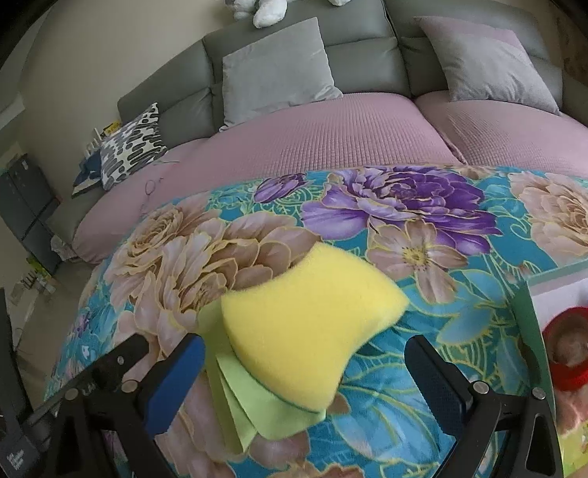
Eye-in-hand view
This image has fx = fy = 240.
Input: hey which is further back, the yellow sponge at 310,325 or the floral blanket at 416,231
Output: the floral blanket
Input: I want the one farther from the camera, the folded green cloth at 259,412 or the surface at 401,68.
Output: the surface at 401,68
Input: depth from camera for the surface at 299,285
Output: 0.130 metres
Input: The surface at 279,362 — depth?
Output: 0.100 metres
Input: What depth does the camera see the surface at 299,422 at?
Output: 0.114 metres
